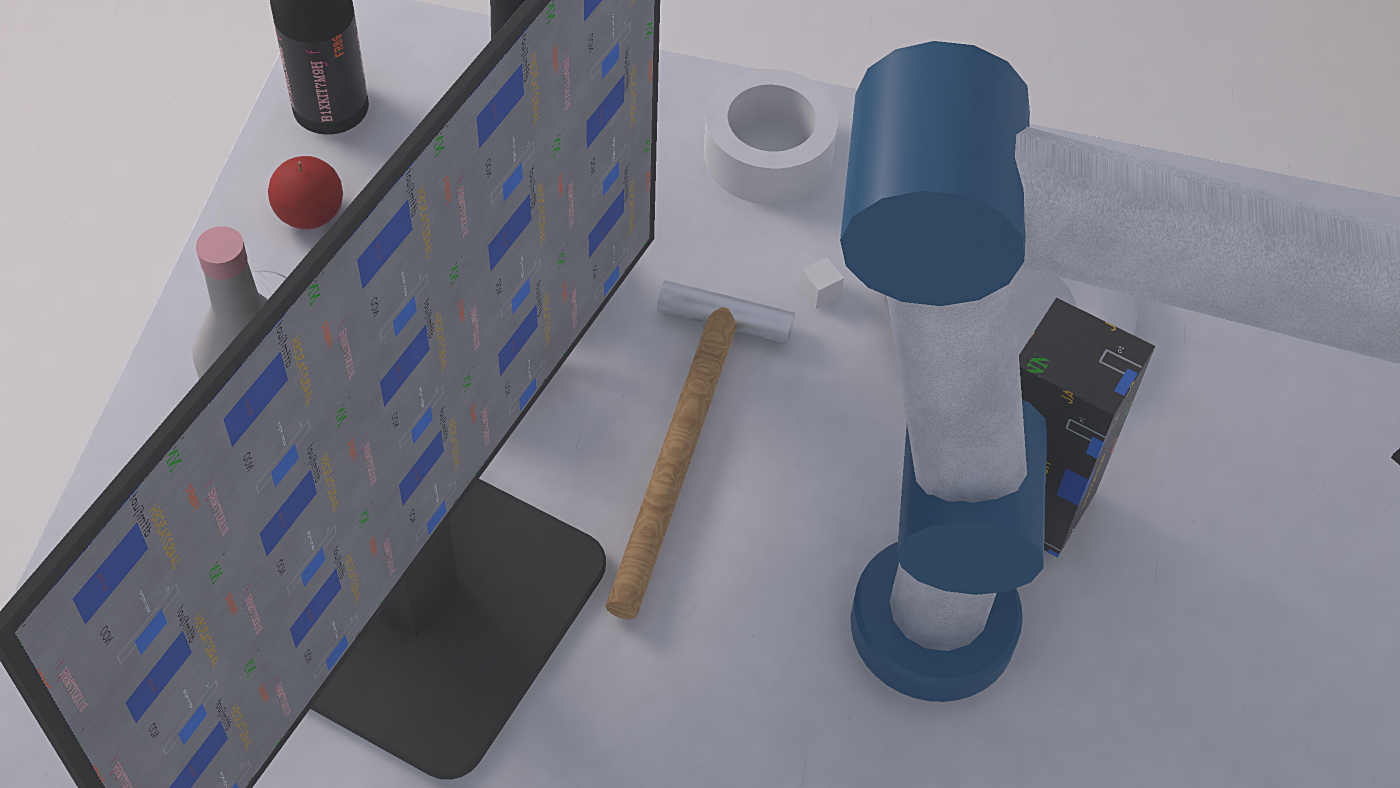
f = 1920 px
### Which is nearer to the camera, would you say: the hammer near (687, 423) or the monitor near (366, 451)?
monitor

### For the log: distance between the hammer near (687, 423) and the monitor near (366, 451) (m)? Digits only.
0.40

### Estimate the camera's range to the point at (42, 501). Report lengths in m. Digits only.
2.26

